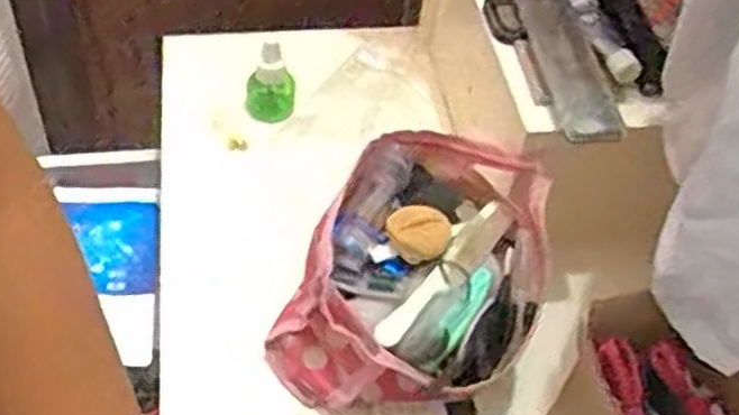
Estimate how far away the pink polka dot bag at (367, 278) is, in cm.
59.4
